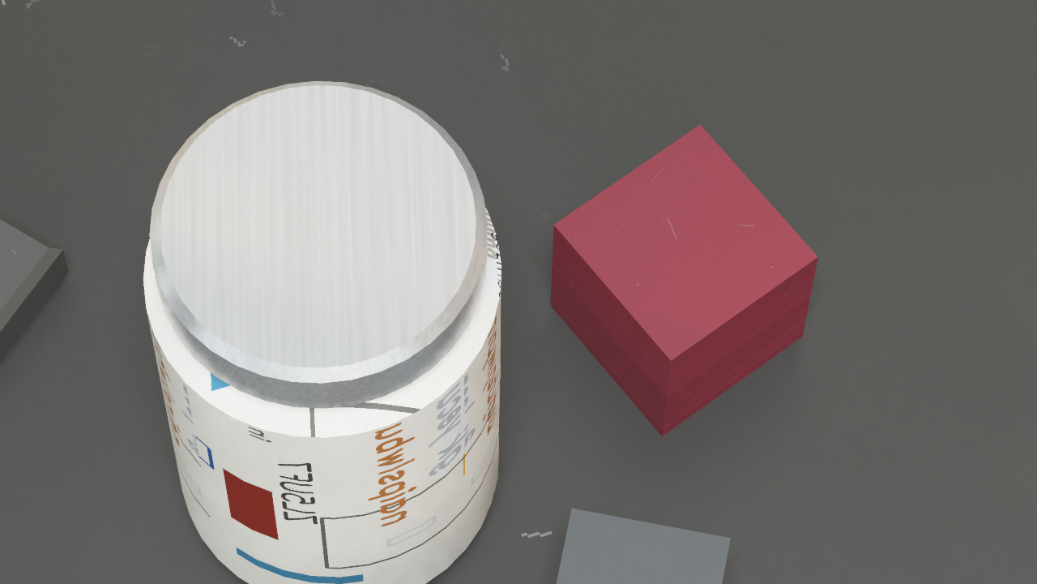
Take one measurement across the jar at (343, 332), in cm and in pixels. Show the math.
Physical size ≈ 6.4 cm
Edges: (151, 332), (500, 332)
Apparent size = 500 − 151 = 349 px
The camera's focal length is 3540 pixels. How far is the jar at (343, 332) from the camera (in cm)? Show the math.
Depth = focal length × physical size / apparent size = 3540 × 6.4 / 349 = 64.9 cm
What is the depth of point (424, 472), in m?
0.67
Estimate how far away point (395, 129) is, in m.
0.64
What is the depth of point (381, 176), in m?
0.64
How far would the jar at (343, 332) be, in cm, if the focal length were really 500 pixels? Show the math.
Depth = focal length × physical size / apparent size = 500 × 6.4 / 349 = 9.2 cm
